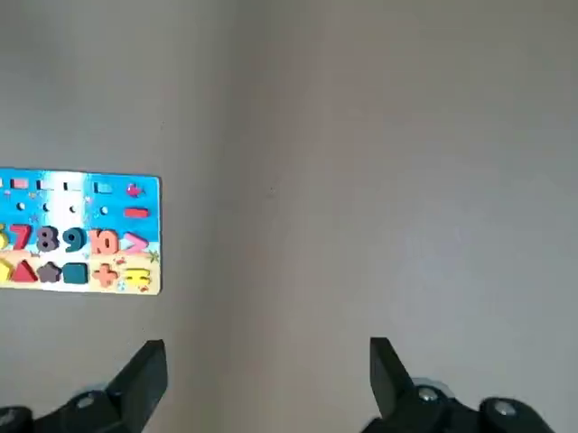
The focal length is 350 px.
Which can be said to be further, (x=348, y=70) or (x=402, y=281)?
(x=402, y=281)

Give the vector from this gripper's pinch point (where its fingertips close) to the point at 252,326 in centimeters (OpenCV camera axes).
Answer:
(-5.0, 11.3, 38.4)

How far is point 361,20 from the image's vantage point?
0.464m

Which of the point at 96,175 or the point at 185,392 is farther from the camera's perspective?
the point at 185,392

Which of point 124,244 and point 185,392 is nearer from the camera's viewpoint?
point 124,244

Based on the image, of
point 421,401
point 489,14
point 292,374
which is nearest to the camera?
point 421,401

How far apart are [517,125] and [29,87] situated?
2.246 ft

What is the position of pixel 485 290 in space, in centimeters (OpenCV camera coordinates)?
(29.6, 10.9, 52.6)

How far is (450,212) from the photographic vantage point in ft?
1.662

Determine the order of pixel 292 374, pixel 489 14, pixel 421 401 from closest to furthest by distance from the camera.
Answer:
1. pixel 421 401
2. pixel 489 14
3. pixel 292 374

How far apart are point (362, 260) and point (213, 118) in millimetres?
297

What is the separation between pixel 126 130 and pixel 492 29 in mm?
519

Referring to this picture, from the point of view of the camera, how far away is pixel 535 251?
51.5cm

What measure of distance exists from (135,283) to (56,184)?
18.3 centimetres

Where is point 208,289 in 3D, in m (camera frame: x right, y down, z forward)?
(-0.125, 0.108, 0.531)

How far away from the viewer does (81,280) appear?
52.3cm

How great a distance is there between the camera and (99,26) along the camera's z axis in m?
0.469

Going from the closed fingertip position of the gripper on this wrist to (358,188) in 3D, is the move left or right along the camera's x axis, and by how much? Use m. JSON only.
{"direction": "right", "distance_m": 0.107}

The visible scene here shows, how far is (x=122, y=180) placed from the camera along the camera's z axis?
0.503 metres

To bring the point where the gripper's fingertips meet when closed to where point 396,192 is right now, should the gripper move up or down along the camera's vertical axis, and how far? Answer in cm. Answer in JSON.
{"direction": "up", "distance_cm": 9.1}

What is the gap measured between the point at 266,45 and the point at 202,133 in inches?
5.86

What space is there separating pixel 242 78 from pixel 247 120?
57 mm

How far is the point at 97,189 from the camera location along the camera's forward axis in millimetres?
506

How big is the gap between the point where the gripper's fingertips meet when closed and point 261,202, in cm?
36.2

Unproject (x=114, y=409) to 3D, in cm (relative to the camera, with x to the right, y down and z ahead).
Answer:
(-4.8, 5.3, 9.5)

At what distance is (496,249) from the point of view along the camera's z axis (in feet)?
1.690

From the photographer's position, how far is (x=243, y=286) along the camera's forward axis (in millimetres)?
529
